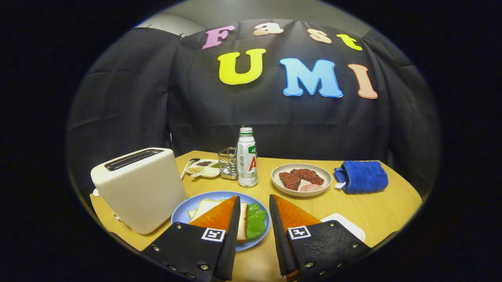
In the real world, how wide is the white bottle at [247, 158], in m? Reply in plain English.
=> The physical width of the white bottle at [247, 158] comes out to 0.059 meters.
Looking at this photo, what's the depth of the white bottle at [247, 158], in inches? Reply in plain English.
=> The depth of the white bottle at [247, 158] is 14.8 inches.
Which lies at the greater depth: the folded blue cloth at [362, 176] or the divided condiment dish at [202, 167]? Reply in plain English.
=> As for the folded blue cloth at [362, 176] and the divided condiment dish at [202, 167], the farther away is the divided condiment dish.
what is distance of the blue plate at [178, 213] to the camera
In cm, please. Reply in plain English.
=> Along the camera's viewing axis, the blue plate at [178, 213] is 20.6 centimeters out.
